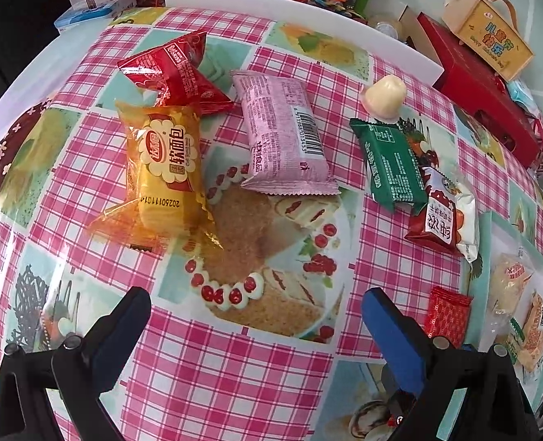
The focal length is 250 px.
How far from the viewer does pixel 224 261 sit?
15.4 cm

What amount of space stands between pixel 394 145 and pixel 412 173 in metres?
0.027

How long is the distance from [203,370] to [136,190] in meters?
0.112

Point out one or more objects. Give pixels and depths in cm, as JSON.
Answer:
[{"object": "crumpled red packet", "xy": [174, 72], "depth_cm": 13.5}, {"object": "pink packet", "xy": [282, 133], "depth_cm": 15.1}, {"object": "yellow bread packet", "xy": [164, 170], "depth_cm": 11.7}]

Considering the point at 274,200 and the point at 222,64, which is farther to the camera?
the point at 222,64

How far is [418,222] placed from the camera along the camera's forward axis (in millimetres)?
175

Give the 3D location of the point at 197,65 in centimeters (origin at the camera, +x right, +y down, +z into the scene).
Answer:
(-5.6, -12.3, 16.4)

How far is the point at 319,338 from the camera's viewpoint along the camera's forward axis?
0.490 feet

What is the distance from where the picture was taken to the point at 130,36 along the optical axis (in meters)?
0.186

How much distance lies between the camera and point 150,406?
4.52 inches

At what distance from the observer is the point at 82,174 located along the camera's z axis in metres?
0.152

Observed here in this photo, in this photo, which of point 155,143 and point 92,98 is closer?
point 155,143

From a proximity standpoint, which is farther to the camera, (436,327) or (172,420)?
(436,327)

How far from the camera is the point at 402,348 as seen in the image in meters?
0.071

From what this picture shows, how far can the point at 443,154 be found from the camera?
0.222 m

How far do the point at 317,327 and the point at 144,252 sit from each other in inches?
4.79

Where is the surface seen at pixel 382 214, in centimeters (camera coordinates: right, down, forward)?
(9.0, -0.5, 18.8)

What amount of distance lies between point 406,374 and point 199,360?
0.117 m
